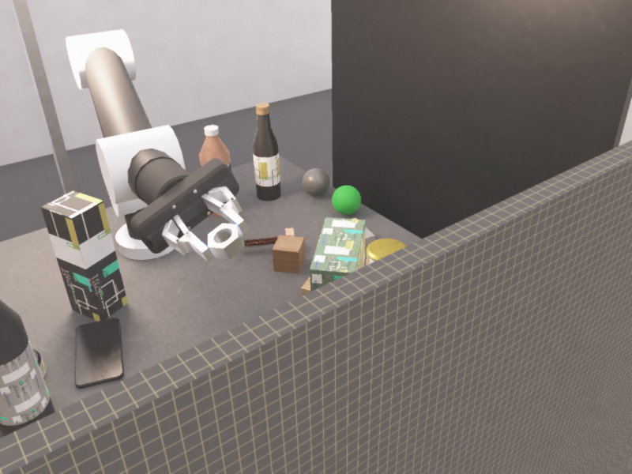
* **the box at x=85, y=254 z-depth:** 1008 millimetres
* **farther from lens, the cube at x=288, y=254 or the phone at x=98, y=353:** the cube
* **camera-nearest of the point at x=167, y=253 and the nut at x=226, y=241:** the nut at x=226, y=241
